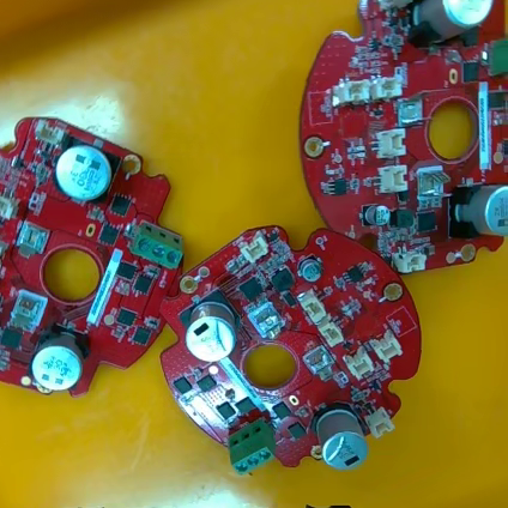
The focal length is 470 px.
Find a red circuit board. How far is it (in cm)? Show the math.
Location: (361, 296)
Edges: (169, 385), (410, 297)
Apparent span = sqrt((410 - 169)^2 + (385 - 297)^2) = 257 px
Physical span: about 9.1 cm
Distance from the camera = focal length * physical span / apparent span = 470 * 9.1 / 257 = 16.6 cm
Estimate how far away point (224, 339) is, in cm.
15.0
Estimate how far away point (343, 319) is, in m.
0.164
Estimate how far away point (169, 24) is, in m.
0.151
